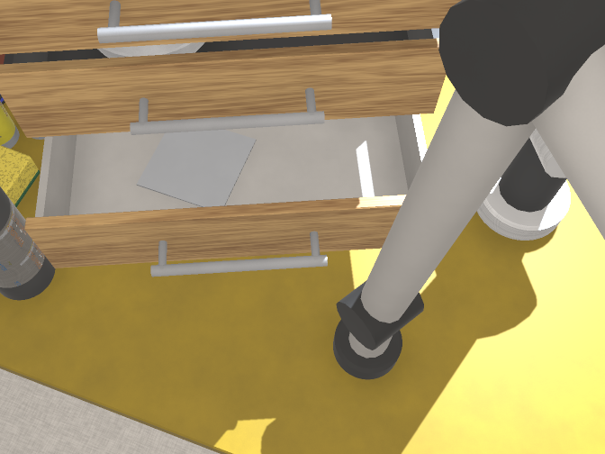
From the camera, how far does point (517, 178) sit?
781mm

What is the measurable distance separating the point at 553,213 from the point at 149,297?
1.646 ft

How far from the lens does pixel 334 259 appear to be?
822mm

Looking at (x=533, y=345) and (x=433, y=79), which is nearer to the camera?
(x=433, y=79)

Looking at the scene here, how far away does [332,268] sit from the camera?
81.6 centimetres

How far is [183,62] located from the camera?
0.542 m

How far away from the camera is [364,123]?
0.759 meters

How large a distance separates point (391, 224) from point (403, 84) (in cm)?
13.5

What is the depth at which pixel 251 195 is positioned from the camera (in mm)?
713

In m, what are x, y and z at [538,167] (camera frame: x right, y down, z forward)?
(0.260, -0.066, 0.739)

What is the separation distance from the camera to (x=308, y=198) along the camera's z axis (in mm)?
712

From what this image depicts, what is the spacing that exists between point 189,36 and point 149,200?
0.275 meters

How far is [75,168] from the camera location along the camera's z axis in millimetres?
724

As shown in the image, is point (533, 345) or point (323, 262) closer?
point (323, 262)

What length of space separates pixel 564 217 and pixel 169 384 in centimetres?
53.3

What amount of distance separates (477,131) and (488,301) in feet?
1.676

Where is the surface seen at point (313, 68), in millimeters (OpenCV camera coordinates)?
(9, -135, 560)

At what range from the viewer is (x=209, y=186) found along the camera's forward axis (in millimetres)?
714

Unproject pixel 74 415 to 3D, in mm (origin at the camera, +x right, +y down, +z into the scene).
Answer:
(-544, 450, 1545)

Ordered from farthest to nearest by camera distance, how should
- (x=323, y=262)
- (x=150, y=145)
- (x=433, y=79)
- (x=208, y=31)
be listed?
(x=150, y=145) → (x=323, y=262) → (x=433, y=79) → (x=208, y=31)

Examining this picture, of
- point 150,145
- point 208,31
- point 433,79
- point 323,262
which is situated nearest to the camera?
point 208,31

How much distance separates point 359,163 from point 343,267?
0.481 feet
